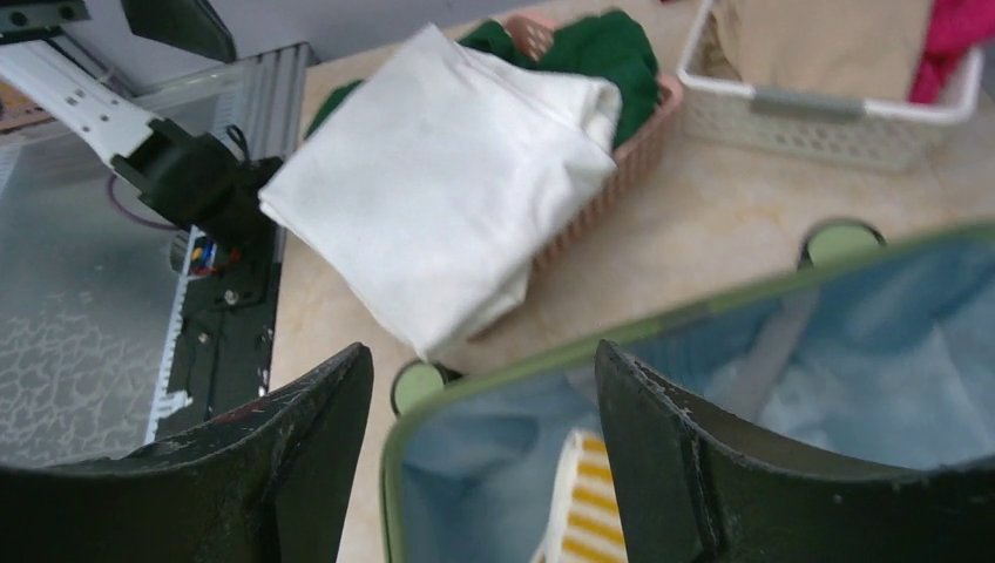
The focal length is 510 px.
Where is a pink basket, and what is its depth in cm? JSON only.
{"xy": [529, 28], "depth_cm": 51.7}
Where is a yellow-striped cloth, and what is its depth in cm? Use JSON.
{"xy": [586, 540], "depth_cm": 31.1}
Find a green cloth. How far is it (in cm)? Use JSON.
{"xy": [602, 49], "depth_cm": 44.9}
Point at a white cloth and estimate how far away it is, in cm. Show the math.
Pixel: (454, 164)
Endpoints: (351, 288), (553, 74)
Span in the image = sqrt((553 - 351)^2 + (288 - 74)^2) = 294 px
Physical span ≈ 24.8 cm
Distance = focal length * physical span / span in the image = 510 * 24.8 / 294 = 43.0 cm
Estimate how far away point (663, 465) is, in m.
0.092
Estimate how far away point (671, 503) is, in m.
0.088
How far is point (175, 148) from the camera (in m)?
0.458
